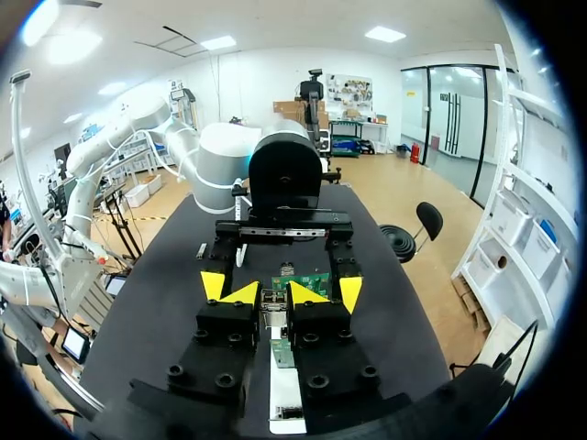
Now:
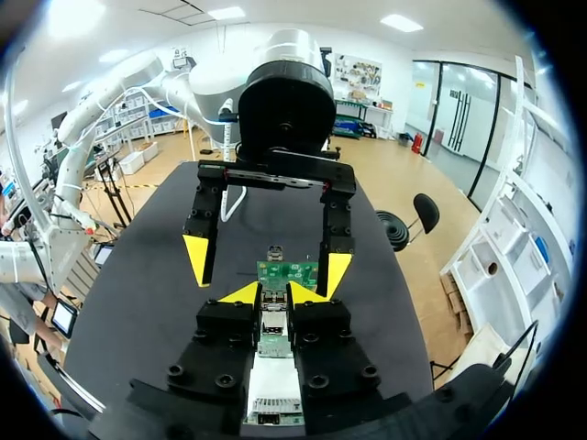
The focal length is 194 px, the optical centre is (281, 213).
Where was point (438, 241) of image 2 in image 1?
[446, 246]
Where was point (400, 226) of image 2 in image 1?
[406, 238]
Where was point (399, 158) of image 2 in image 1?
[399, 170]
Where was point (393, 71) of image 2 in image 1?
[383, 84]
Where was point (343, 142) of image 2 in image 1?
[343, 162]
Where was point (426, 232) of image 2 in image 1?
[432, 239]
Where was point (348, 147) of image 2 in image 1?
[348, 166]
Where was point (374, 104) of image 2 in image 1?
[369, 119]
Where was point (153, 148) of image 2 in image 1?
[157, 181]
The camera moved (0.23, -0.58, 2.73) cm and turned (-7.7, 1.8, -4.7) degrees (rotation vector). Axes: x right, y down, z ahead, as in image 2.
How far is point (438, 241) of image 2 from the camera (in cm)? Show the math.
Match in image 1: (446, 246)
Lens distortion: too large to triangulate
Estimated depth: about 137.7 cm
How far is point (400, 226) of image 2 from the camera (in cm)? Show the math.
Match in image 1: (406, 238)
Lens distortion: too large to triangulate
Estimated depth: about 101.1 cm
